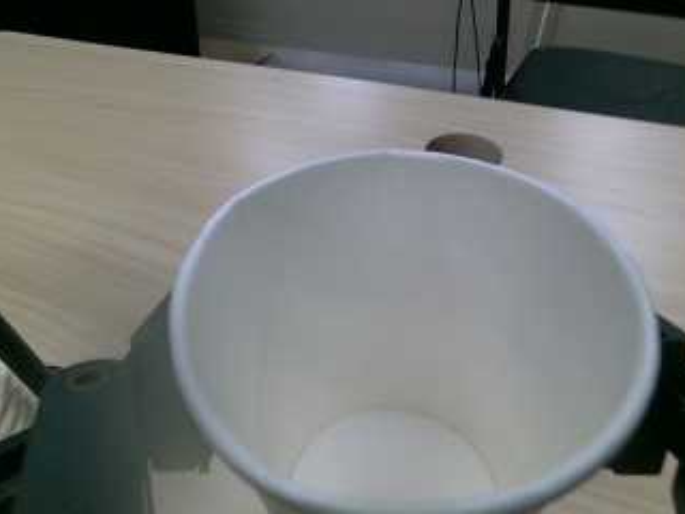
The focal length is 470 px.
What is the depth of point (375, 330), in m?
0.108
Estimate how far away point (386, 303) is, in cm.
10.3
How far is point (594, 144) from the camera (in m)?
0.307
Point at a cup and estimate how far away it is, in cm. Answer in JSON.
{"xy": [416, 322], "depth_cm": 10.5}
